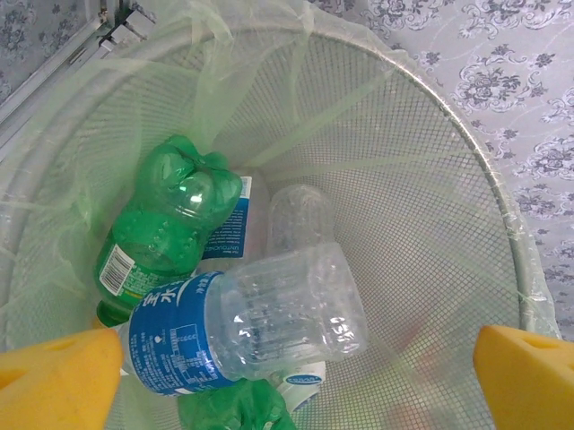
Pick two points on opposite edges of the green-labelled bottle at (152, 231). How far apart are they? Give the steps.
Actual size ≈ 5.4 cm
Endpoints: (119, 215), (201, 256)
Size in pixels = √((201 − 119)² + (256 − 215)²) = 92 px
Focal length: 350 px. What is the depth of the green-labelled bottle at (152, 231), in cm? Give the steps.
Depth = focal length × actual size / size in pixels = 350 × 5.4 / 92 = 20.5 cm
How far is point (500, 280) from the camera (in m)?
0.218
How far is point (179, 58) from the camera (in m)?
0.144
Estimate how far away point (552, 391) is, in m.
0.066
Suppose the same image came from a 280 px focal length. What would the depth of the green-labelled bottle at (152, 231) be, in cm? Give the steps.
Depth = focal length × actual size / size in pixels = 280 × 5.4 / 92 = 16.4 cm
